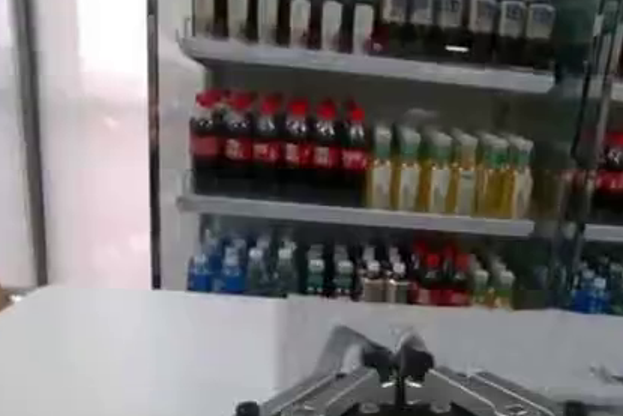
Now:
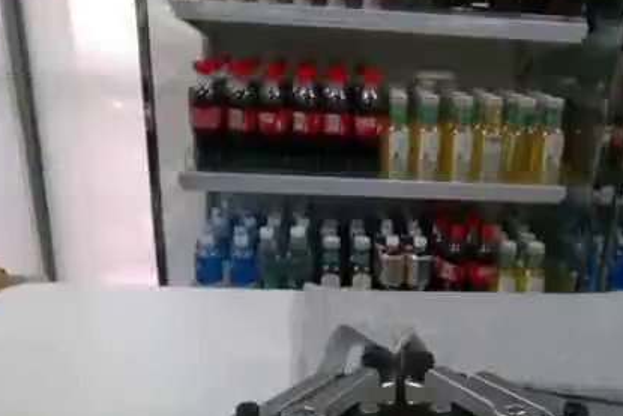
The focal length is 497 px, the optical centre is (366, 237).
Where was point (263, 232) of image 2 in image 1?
[252, 253]
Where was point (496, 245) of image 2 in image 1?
[469, 273]
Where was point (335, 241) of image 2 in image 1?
[320, 264]
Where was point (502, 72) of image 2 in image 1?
[480, 115]
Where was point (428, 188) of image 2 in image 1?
[407, 218]
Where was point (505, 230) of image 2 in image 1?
[478, 260]
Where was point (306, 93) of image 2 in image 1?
[299, 128]
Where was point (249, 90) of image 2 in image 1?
[246, 123]
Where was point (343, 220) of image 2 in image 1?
[328, 245]
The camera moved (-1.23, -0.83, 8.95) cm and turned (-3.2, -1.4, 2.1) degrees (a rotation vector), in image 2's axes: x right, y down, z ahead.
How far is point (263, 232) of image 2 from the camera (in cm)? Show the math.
Same point in image 1: (252, 253)
Lens distortion: small
Without the rotation = (252, 253) rotated by (3.2, 1.4, -2.1) degrees = (265, 229)
Disparity in y = 229 - 232 = -3 px, too small to triangulate
Depth by eye ~ 116.8 cm
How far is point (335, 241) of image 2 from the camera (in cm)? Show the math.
Same point in image 1: (320, 264)
Lens distortion: small
Without the rotation = (320, 264) rotated by (3.2, 1.4, -2.1) degrees = (333, 238)
Disparity in y = 238 - 241 = -3 px, too small to triangulate
Depth by eye ~ 119.2 cm
